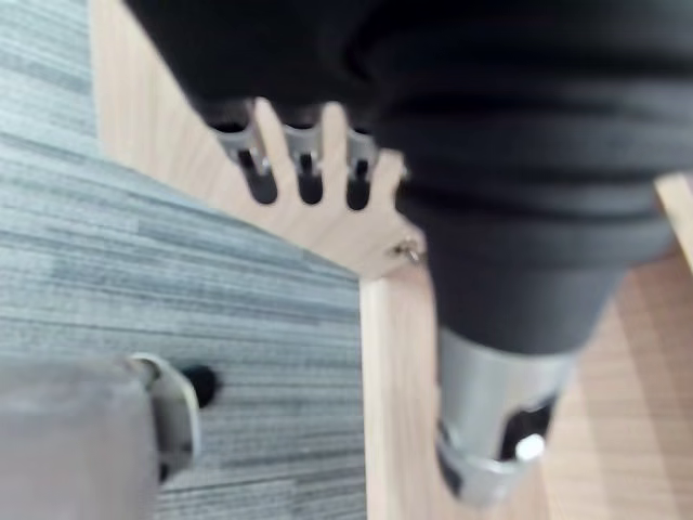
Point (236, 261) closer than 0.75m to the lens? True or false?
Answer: true
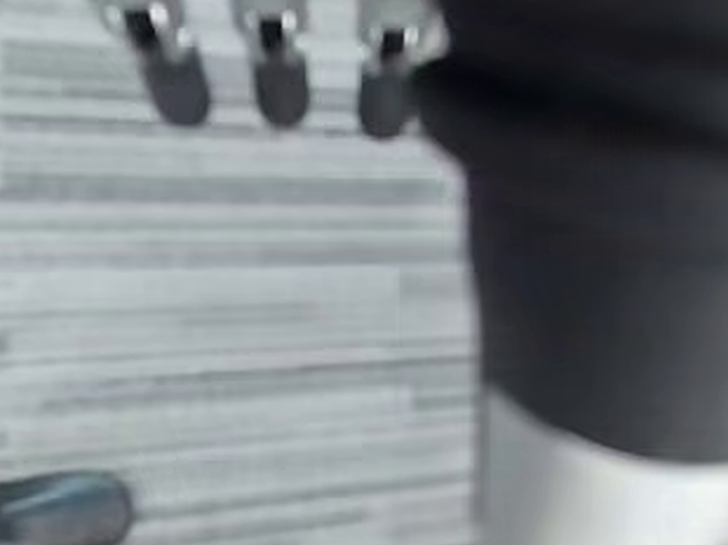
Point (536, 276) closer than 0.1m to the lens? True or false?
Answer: true
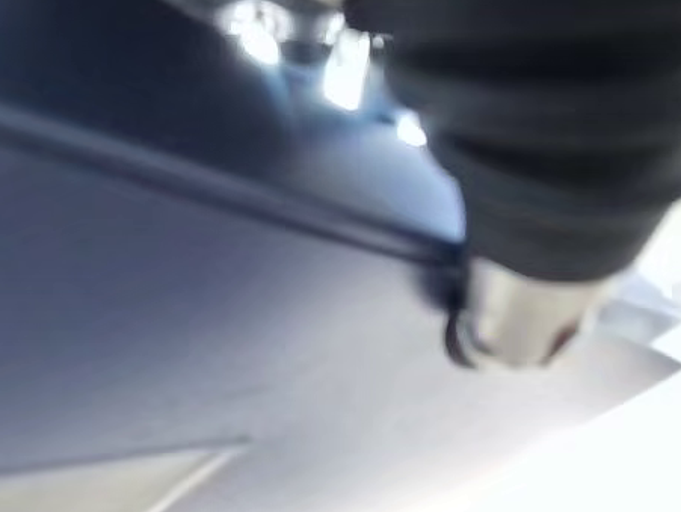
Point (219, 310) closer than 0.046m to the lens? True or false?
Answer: false
